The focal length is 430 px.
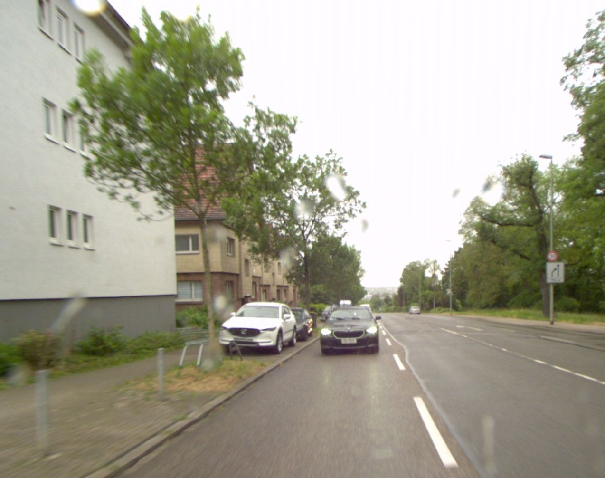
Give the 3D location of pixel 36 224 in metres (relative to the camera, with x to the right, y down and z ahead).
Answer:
(-6.45, -0.26, 11.65)

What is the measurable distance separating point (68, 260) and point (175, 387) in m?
6.25

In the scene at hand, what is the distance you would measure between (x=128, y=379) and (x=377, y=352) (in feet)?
25.7

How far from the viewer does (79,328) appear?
42.0ft

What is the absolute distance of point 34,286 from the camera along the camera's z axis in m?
11.3

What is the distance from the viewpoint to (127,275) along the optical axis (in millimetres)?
15417

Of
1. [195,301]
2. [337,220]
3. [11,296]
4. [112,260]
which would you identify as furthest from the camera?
[195,301]

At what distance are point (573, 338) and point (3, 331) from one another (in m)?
19.8

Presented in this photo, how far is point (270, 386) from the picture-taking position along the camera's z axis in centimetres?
896

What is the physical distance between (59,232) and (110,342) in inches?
126

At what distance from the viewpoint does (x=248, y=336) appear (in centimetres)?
1309

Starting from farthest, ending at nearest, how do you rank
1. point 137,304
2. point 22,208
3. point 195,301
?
1. point 195,301
2. point 137,304
3. point 22,208

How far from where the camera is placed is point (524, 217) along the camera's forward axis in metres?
36.4

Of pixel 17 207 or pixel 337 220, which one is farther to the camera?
pixel 337 220

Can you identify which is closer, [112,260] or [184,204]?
[184,204]

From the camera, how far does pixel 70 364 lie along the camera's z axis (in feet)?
35.3

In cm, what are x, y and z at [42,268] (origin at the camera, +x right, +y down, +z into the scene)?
(-643, 81, 1166)

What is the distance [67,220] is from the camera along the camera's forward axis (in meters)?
13.1

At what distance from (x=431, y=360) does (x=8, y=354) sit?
9.87m

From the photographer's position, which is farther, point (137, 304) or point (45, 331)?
point (137, 304)

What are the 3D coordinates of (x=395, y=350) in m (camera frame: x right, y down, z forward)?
(3.25, 3.80, 14.21)

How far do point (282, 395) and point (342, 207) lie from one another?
16.1 meters

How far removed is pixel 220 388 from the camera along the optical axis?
8261 mm
